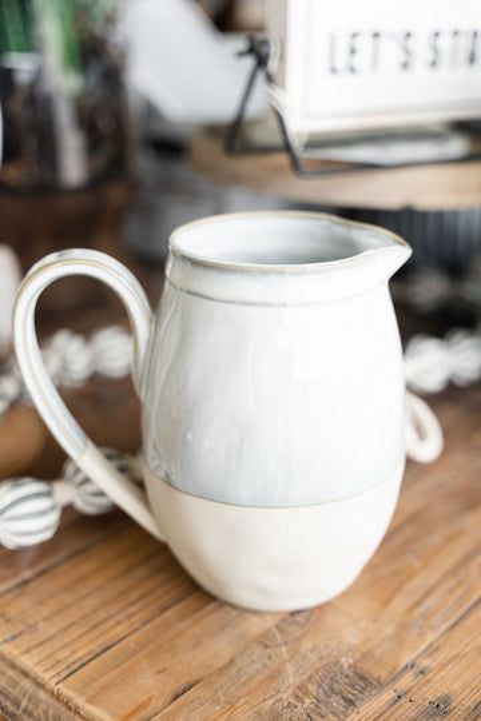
> Depth reading at the white ceramic pitcher, in metres? Answer in a sentence.
The estimated depth of the white ceramic pitcher from the camera is 0.540 metres.
> Length of the straight line joining the pitcher rim at column 278, row 266 and the white ceramic pitcher at column 254, row 399, in metres? Answer in a sentence.
The distance from the pitcher rim at column 278, row 266 to the white ceramic pitcher at column 254, row 399 is 0.065 metres.
> What's the z-distance of the pitcher handle from the camera, in metres? Tell me briefly.
The pitcher handle sits 0.591 metres from the camera.
> I'm trying to figure out if the point at column 418, row 493 or the point at column 207, row 342 is closer to the camera. Which? Answer in a sentence.
Checking the point at column 418, row 493 against the point at column 207, row 342, the one with less depth is the point at column 207, row 342.
> Find the depth of the pitcher rim. Answer in metres. Answer in a sentence.
The estimated depth of the pitcher rim from the camera is 0.527 metres.
> What distance is the pitcher spout from the camera at, in metres? Answer in a sentence.
In camera coordinates, the pitcher spout has a depth of 0.556 metres.
